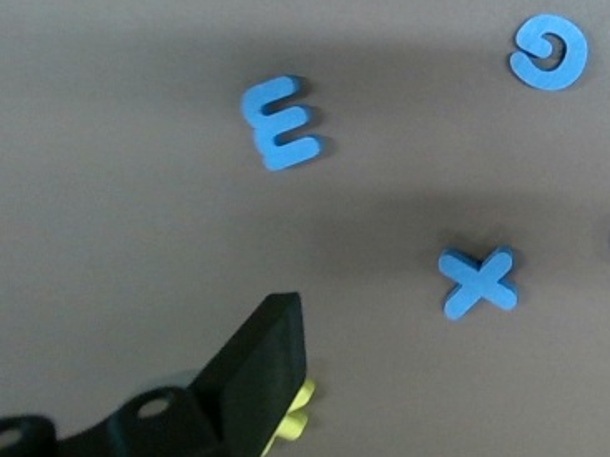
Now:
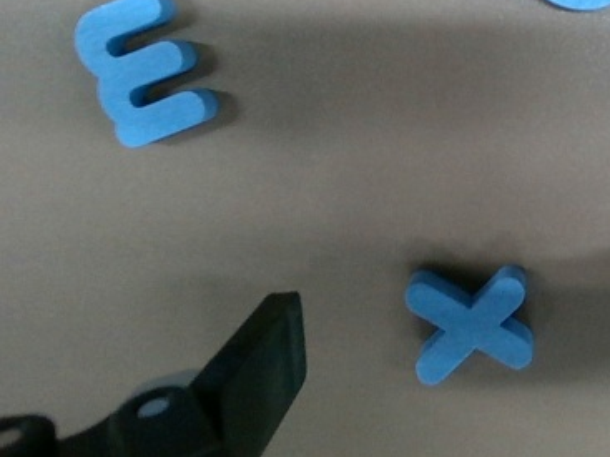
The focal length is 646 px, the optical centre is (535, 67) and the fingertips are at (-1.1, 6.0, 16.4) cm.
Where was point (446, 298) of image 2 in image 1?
[463, 264]
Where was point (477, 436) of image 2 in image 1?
[482, 353]
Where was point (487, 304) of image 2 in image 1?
[489, 269]
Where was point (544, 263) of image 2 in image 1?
[525, 243]
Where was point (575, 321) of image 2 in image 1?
[544, 280]
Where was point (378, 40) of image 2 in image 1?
[424, 106]
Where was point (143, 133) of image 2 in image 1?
[280, 162]
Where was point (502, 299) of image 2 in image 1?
[498, 266]
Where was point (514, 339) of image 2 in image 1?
[505, 291]
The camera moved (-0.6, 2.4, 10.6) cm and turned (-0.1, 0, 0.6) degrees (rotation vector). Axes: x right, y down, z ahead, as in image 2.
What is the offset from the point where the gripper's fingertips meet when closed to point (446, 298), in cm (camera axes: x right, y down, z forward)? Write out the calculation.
In image 1: (463, 264)
Lens distortion: small
With the camera's turn undone = (463, 264) rotated by (0.1, 0, -0.6) degrees = (465, 264)
Disparity in y = 264 - 298 = -34 px
Pixels from centre = 264 - 67 = 197 px
Depth = (focal length * move down - pixels from centre * move ahead) / disparity = (646 * 2.4 - 197 * 10.6) / (-34) = (1550.4 - 2088.2) / (-34) = -537.8 / (-34) = 15.8 cm
Right of the camera = (x - centre x) * depth / focal length = (446 - 535) * 15.8 / 646 = -2.2 cm
Down from the camera = (y - centre y) * depth / focal length = (298 - 67) * 15.8 / 646 = 5.6 cm
Offset = (right, down, depth) - fingertips = (-2.2, 5.6, 15.8) - (-1.1, 6.0, 16.4) = (-1.1, -0.4, -0.6) cm
Would the fingertips close on that exact spot? yes
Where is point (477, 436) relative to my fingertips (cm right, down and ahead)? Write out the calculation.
In image 1: (482, 353)
Lens distortion: small
With the camera's turn undone = (482, 353) rotated by (0.1, 0, -0.6) degrees = (485, 352)
Disparity in y = 352 - 436 = -84 px
Pixels from centre = 352 - 67 = 285 px
Depth = (focal length * move down - pixels from centre * move ahead) / disparity = (646 * 2.4 - 285 * 10.6) / (-84) = (1550.4 - 3021) / (-84) = -1470.6 / (-84) = 17.5 cm
Right of the camera = (x - centre x) * depth / focal length = (477 - 535) * 17.5 / 646 = -1.6 cm
Down from the camera = (y - centre y) * depth / focal length = (436 - 67) * 17.5 / 646 = 10.0 cm
Offset = (right, down, depth) - fingertips = (-1.6, 10.0, 17.5) - (-1.1, 6.0, 16.4) = (-0.5, 4.0, 1.1) cm
Would the fingertips close on that exact spot? no
